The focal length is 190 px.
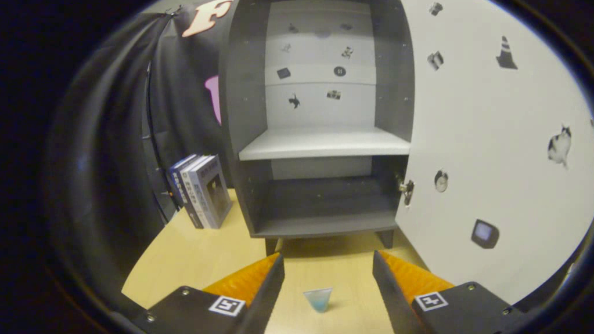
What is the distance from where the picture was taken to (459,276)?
0.16 metres

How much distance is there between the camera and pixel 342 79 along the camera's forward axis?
20.50 inches

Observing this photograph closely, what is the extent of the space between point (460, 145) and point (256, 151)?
1.093 ft

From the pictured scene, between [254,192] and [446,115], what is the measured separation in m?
0.42

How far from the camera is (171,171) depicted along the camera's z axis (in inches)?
20.05

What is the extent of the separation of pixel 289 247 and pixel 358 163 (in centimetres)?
39.0

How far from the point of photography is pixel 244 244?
517mm

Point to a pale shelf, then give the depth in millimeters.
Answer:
(324, 144), 370 millimeters

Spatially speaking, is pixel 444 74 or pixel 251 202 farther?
pixel 251 202

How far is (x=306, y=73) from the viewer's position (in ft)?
1.71

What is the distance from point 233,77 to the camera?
1.033ft

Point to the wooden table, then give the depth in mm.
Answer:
(184, 257), 455 mm

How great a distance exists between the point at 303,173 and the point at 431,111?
0.47m

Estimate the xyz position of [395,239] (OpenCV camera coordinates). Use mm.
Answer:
(289, 249, 474)

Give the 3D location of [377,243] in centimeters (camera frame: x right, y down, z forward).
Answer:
(22.7, 25.3, 47.4)

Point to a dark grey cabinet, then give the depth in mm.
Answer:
(324, 112), 559 mm

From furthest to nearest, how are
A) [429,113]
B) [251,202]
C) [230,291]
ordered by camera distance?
[251,202], [429,113], [230,291]

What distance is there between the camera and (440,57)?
18.4 cm

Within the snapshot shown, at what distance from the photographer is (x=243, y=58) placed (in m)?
0.35

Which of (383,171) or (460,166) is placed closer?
(460,166)
